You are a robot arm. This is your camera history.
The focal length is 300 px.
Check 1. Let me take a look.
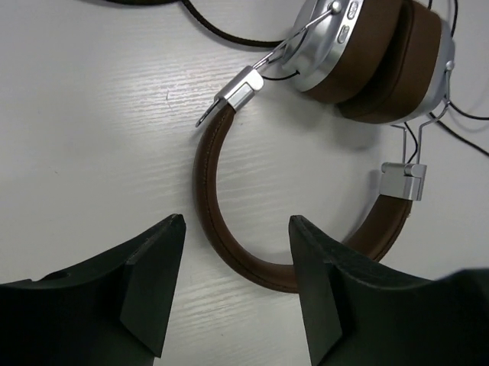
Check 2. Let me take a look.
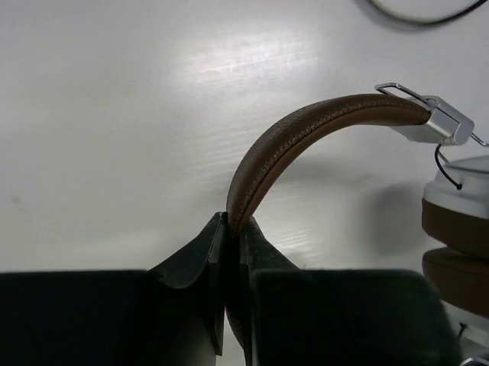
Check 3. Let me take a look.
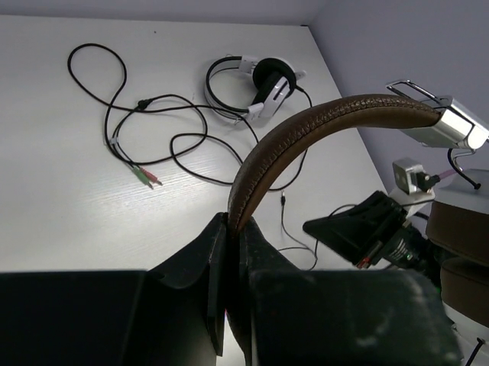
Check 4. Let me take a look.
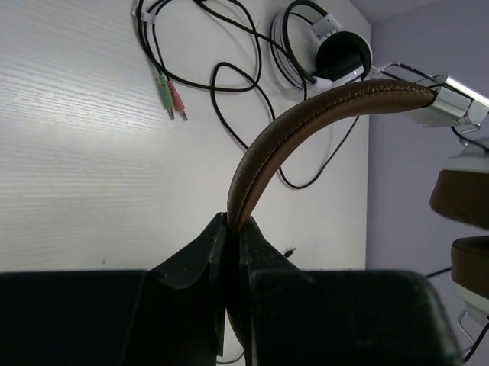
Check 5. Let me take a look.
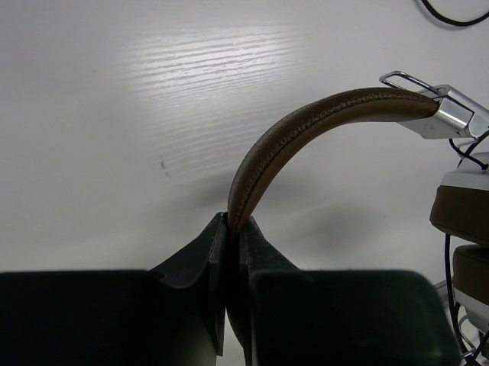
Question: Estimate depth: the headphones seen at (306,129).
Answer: 11.8 centimeters

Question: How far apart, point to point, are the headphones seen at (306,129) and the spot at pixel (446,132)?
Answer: 7.1 centimeters

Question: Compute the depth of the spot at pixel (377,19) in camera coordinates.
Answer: 27.5 centimeters

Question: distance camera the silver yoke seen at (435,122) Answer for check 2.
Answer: 13.1 centimeters

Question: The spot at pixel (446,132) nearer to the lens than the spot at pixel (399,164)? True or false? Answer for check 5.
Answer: true

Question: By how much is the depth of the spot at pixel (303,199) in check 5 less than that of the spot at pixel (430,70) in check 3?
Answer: 40.8 centimeters

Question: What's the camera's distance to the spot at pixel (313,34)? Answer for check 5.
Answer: 25.3 centimeters

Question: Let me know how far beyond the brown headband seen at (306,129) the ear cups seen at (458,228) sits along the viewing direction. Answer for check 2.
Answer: 3.9 centimeters

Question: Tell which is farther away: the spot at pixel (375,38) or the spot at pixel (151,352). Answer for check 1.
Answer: the spot at pixel (375,38)

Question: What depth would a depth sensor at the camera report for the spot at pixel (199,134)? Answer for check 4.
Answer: 36.5 centimeters

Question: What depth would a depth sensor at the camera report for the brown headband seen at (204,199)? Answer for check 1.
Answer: 18.3 centimeters

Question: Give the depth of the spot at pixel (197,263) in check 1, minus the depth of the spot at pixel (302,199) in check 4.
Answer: -34.1 centimeters

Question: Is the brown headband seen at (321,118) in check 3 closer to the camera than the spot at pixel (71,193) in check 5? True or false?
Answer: true

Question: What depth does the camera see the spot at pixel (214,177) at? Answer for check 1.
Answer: 18.5 centimeters

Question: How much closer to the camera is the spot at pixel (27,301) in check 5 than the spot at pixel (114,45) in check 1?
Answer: 15.7 centimeters

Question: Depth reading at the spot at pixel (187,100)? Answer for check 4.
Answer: 35.1 centimeters

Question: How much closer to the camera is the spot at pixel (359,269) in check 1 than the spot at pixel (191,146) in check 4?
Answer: 27.8 centimeters

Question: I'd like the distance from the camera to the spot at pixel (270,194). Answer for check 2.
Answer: 24.1 centimeters

